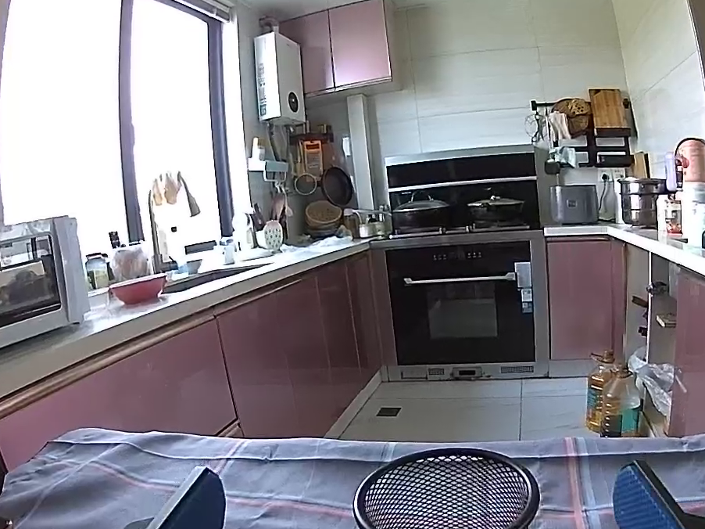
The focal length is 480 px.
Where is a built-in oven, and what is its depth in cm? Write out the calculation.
Location: (467, 295)
Endpoints: (390, 307), (546, 304)
Apparent span = √((546 - 390)² + (307 - 304)²) = 156 px
Physical span ≈ 82.6 cm
Distance = focal length × physical span / apparent span = 480 × 82.6 / 156 = 254.2 cm
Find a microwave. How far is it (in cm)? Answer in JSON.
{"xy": [16, 281], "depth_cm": 73.2}
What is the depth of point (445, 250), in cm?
243.1
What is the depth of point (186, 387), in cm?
107.7
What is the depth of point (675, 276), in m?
1.409
